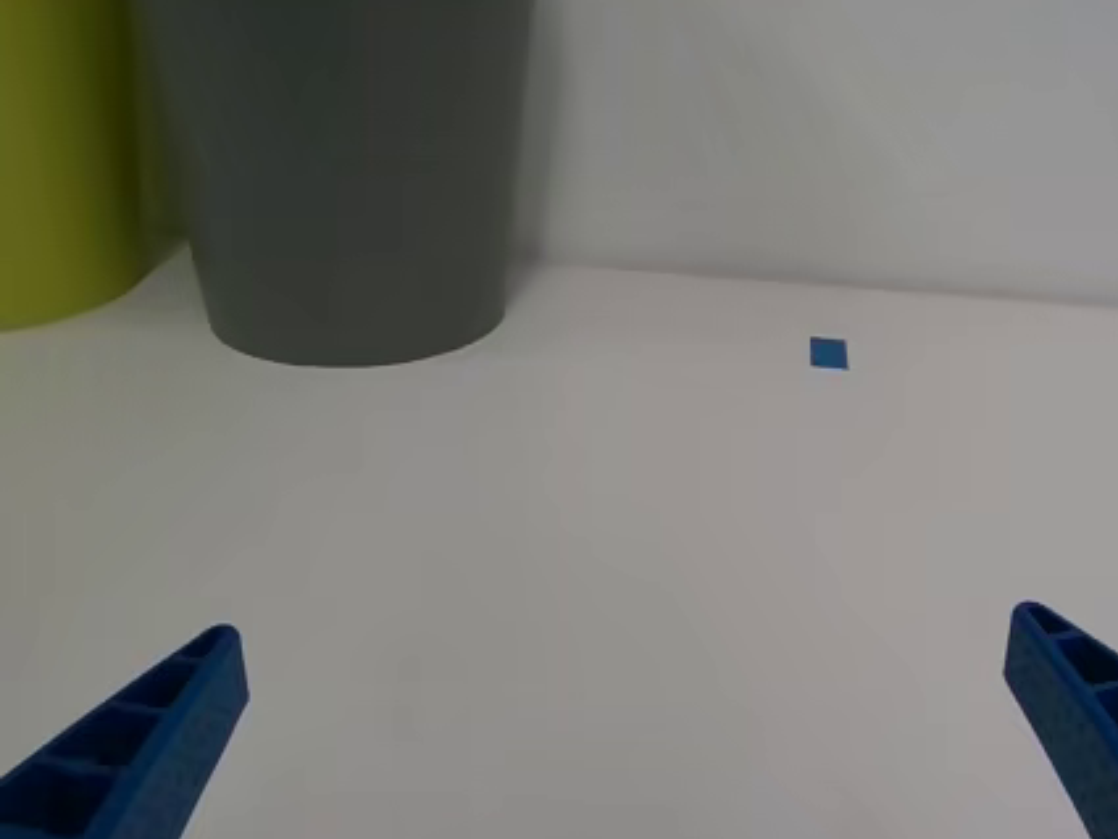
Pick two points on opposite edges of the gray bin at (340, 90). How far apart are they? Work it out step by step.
Actual span: about 15.8 cm
Opposite edges: (164, 100), (519, 111)
Span in the image = sqrt((519 - 164)^2 + (111 - 100)^2) = 355 px
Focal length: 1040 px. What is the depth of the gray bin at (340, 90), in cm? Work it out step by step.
Depth = focal length * actual span / span in the image = 1040 * 15.8 / 355 = 46.3 cm
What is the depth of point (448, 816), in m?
0.261
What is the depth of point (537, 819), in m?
0.261
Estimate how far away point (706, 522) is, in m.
0.391
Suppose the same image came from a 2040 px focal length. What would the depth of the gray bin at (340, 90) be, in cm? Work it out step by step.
Depth = focal length * actual span / span in the image = 2040 * 15.8 / 355 = 90.8 cm
